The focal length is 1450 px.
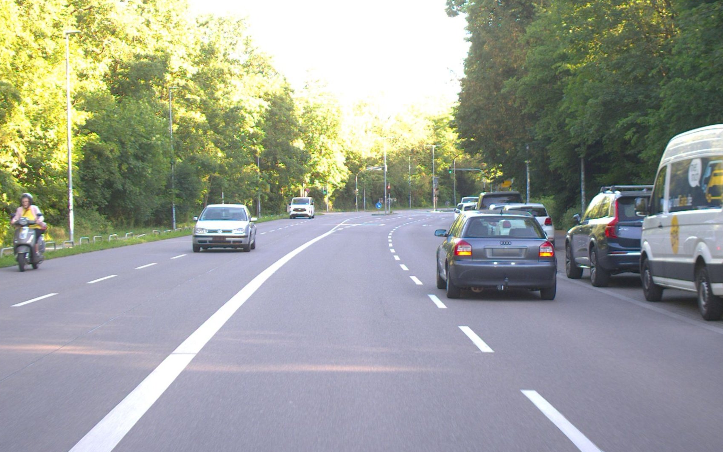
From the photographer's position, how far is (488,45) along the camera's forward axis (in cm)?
7197

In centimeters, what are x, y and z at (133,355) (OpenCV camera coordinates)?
(-219, 124, 1401)

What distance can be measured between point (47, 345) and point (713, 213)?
907 centimetres

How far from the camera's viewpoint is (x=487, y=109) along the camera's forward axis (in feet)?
240

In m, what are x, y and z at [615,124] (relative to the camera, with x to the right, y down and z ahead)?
(7.64, -3.04, 43.75)

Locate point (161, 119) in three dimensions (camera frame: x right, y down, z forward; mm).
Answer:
(-10462, -5534, 76048)

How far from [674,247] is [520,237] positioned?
2.28 metres

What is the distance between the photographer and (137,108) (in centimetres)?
7509

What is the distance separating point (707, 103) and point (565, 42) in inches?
751

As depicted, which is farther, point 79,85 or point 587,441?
point 79,85

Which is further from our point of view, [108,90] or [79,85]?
[108,90]

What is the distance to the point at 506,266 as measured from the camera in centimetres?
2141

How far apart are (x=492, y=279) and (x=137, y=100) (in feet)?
185

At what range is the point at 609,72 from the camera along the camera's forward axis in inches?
1736

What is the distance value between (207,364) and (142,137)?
6155 centimetres

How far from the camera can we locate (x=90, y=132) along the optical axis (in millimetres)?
72579

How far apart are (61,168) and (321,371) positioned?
47.9m

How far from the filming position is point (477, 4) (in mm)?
76380

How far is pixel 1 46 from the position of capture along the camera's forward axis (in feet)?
149

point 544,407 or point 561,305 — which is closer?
point 544,407

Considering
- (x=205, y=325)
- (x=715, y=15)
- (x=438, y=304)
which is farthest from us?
(x=715, y=15)

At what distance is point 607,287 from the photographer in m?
26.1

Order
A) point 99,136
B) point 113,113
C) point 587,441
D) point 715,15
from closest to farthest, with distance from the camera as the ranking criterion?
point 587,441
point 715,15
point 99,136
point 113,113
